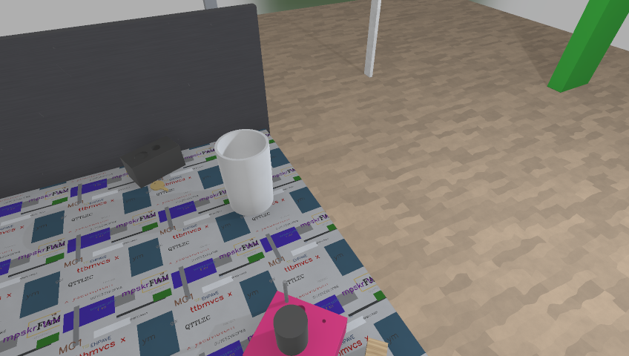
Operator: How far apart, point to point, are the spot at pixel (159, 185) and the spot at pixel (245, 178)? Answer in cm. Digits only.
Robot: 23.8
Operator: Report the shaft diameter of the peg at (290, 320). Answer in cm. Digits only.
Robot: 4.0
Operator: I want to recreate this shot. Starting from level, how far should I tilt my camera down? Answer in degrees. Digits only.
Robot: 42
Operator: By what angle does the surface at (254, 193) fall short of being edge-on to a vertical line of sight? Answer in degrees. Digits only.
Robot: 2
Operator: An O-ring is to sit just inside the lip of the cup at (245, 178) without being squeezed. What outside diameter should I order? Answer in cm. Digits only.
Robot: 8.2
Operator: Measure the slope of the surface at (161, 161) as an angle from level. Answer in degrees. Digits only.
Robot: 90
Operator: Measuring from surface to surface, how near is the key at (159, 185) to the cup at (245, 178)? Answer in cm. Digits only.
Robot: 13.2
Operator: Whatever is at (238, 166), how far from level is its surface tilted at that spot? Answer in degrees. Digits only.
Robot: 90
